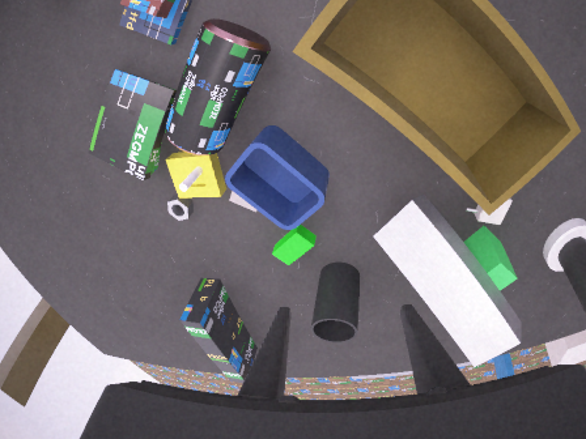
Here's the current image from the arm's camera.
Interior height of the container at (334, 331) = 3.7 in
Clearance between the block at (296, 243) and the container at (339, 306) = 1.8 in
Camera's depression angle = 51 deg
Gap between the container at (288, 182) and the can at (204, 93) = 0.8 in
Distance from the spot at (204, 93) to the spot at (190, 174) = 4.4 in
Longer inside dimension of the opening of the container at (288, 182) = 3.2 in
